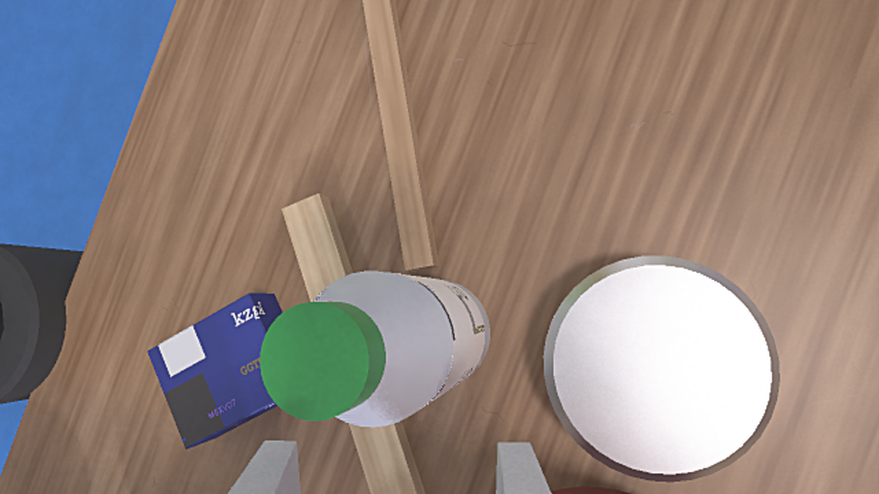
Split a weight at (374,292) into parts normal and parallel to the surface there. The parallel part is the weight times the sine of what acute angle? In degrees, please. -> 66 degrees
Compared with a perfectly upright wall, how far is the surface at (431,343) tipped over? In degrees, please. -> 24 degrees
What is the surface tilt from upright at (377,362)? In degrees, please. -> 1 degree
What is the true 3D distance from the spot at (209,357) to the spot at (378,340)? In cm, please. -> 15.5 centimetres
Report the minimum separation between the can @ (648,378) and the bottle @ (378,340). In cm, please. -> 2.6 centimetres
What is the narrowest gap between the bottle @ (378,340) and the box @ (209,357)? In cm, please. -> 4.2 centimetres
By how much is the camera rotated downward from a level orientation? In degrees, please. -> 76 degrees
